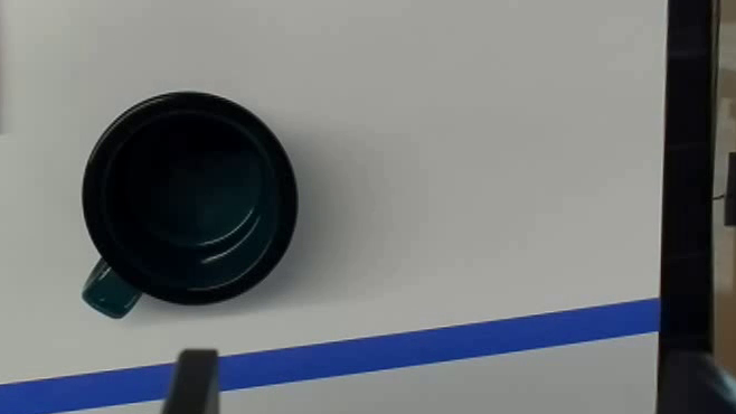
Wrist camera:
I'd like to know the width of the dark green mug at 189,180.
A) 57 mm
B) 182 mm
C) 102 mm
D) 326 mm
C)

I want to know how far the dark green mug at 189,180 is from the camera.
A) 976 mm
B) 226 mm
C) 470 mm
C)

